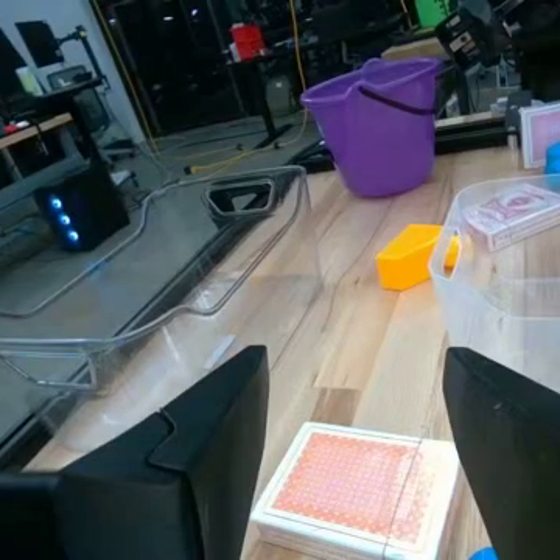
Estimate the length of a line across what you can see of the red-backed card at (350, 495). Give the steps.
Actual size ≈ 9.3 cm
Endpoints: (268, 483), (450, 510)
Apparent size = √((450 - 268)² + (510 - 483)²) = 184 px
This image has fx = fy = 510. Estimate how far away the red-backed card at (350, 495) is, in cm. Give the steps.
Distance = focal length × actual size / apparent size = 510 × 9.3 / 184 = 25.8 cm
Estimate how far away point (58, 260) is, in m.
3.584
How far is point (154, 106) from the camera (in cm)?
510.7
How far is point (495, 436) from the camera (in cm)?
8.2
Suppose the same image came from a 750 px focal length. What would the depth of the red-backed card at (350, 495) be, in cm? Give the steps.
Distance = focal length × actual size / apparent size = 750 × 9.3 / 184 = 37.9 cm
